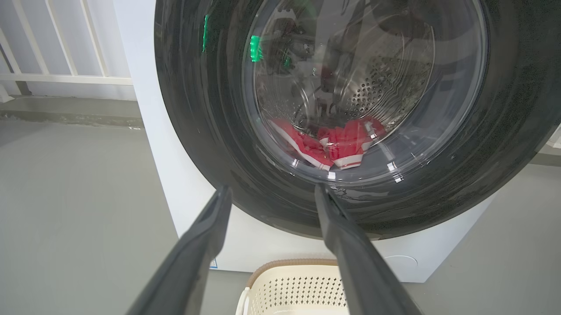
Distance of the clothes at <341, 144> from camera < 0.2 m?
Answer: No
Quick one: depth of the washing machine door at <197, 109>? Report lengths in m. Use a full sentence.
Answer: The camera is separated from the washing machine door at <197, 109> by 0.239 m.
how far apart the point at <435, 108> and the clothes at <341, 144>
Report lengths in m. Use a full sentence.
Answer: The vector from the point at <435, 108> to the clothes at <341, 144> has a length of 0.135 m.
